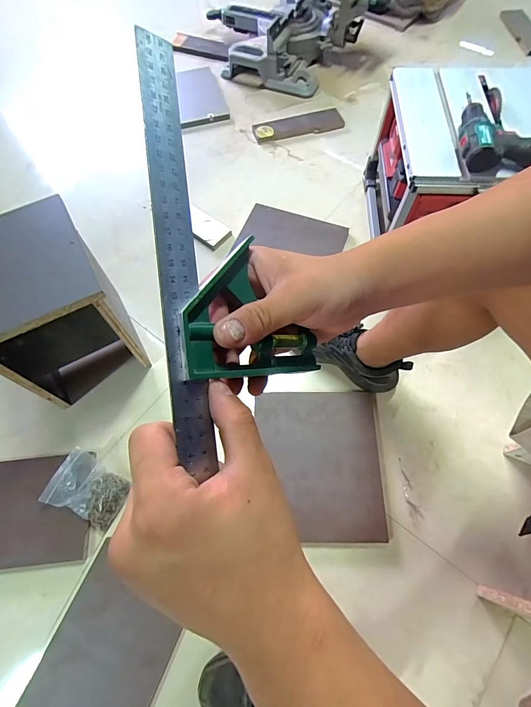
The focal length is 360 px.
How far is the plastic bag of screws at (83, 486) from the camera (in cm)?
71.4
